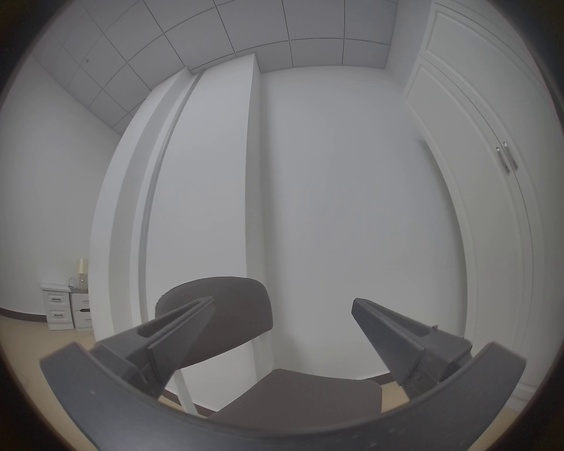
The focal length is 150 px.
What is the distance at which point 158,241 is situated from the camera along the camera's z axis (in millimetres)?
639

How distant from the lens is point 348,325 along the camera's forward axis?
0.67 meters

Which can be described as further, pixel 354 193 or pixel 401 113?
pixel 401 113

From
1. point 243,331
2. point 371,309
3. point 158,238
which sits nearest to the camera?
point 371,309

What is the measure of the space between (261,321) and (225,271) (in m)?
0.23

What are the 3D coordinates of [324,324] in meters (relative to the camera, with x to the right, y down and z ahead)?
(0.219, 0.509, 0.690)

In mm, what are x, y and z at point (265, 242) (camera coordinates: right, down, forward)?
(-92, 89, 841)

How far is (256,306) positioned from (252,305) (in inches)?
0.84

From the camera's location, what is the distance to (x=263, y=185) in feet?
3.04

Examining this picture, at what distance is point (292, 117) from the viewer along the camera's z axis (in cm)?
103.8

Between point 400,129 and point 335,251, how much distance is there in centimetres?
113.2

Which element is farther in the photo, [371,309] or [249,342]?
[249,342]

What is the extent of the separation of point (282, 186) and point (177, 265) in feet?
2.31

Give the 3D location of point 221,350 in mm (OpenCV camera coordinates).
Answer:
(-154, 316, 303)

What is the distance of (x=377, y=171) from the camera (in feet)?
2.74

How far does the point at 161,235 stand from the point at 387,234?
3.955 ft

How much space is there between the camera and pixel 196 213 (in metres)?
0.63

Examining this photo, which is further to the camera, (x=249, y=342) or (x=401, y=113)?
(x=401, y=113)

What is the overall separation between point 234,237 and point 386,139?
1202mm

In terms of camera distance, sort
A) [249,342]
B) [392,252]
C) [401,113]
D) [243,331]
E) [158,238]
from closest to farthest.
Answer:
[243,331]
[249,342]
[158,238]
[392,252]
[401,113]

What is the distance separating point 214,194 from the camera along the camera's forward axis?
63.9cm

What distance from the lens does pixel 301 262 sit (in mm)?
786

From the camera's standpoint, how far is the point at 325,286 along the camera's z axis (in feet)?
2.42
